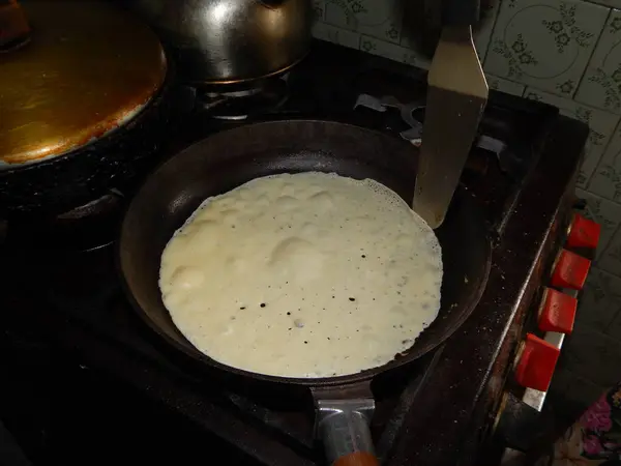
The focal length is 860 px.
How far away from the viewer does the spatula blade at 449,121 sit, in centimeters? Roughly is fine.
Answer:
58 centimeters
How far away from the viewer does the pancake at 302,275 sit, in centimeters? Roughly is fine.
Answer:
61 centimeters
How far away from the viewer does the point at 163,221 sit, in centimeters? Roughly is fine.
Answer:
64 centimeters
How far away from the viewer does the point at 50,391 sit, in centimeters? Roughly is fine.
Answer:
63 centimeters
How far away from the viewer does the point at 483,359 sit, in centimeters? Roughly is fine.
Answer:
56 centimeters
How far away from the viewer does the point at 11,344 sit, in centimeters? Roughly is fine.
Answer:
60 centimeters
